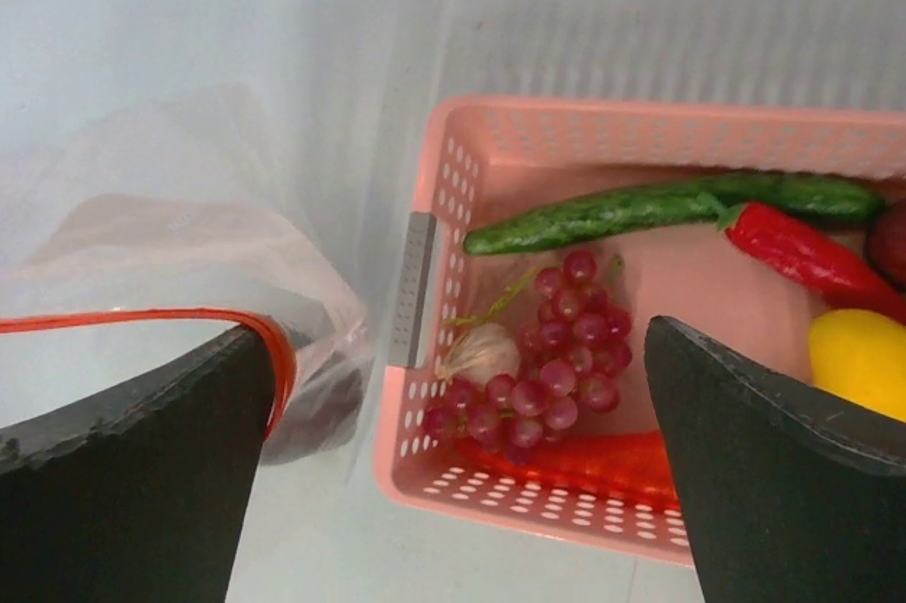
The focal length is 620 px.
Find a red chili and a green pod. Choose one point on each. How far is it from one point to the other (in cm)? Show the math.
Red chili: pixel (801, 256), depth: about 31.2 cm
Green pod: pixel (658, 205), depth: about 34.2 cm
Gap in the image plane: about 6.9 cm
Depth gap = 34.2 - 31.2 = 3.0 cm
Straight-line distance = sqrt(gap in the image plane^2 + depth gap^2) = sqrt(6.9^2 + 3.0^2) = 7.5 cm
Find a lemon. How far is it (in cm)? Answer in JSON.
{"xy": [889, 372], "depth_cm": 27.9}
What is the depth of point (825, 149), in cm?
30.6
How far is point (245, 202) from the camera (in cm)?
44.4
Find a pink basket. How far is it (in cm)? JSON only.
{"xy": [543, 129], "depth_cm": 34.2}
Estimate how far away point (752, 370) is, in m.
0.11
